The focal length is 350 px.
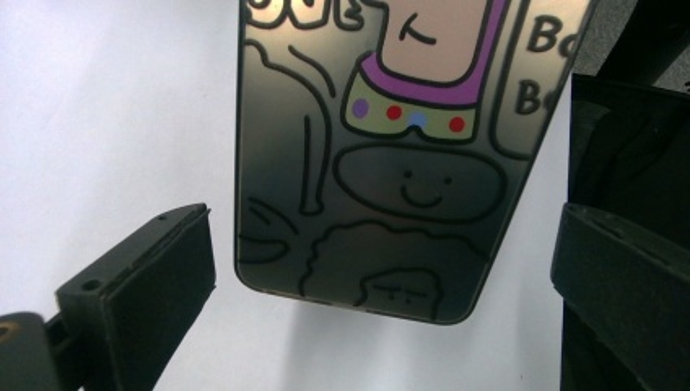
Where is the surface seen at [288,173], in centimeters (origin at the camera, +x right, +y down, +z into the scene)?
(-1.6, -0.6, 9.8)

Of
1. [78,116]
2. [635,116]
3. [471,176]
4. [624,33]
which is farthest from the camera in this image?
[624,33]

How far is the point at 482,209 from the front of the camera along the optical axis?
0.315 ft

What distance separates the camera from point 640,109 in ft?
0.909

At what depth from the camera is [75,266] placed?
0.568ft

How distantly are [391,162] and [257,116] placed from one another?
0.037 meters

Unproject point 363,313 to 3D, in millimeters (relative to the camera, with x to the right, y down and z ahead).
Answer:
(8, 53, 159)

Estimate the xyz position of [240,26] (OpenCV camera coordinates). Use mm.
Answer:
(-26, -41, 86)

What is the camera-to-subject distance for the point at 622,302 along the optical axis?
0.061m

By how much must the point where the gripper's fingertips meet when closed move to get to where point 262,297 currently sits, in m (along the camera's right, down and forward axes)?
(-0.048, 0.040, 0.050)

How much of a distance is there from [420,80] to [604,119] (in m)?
0.273

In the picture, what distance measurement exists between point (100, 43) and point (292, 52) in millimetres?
197

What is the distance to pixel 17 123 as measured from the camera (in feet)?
0.657

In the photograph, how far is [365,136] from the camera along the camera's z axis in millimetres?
91

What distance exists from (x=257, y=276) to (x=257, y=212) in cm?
2.2

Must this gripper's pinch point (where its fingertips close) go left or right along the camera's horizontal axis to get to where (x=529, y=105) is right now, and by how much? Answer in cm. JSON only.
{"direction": "right", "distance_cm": 3.5}

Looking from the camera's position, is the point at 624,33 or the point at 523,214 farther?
the point at 624,33

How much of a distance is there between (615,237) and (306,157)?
7.0 centimetres

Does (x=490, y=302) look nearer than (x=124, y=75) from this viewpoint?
Yes

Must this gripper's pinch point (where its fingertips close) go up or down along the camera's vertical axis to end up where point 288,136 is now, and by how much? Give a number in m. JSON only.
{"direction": "up", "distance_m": 0.023}

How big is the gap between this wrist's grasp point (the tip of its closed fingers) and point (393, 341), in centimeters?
7.1

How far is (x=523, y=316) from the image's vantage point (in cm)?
15.4

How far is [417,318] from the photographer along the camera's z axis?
114mm

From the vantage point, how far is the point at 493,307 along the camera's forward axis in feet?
0.514

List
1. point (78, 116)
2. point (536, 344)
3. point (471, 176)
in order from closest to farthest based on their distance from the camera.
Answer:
point (471, 176), point (536, 344), point (78, 116)

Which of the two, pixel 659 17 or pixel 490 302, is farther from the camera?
pixel 659 17

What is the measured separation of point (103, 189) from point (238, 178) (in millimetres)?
129
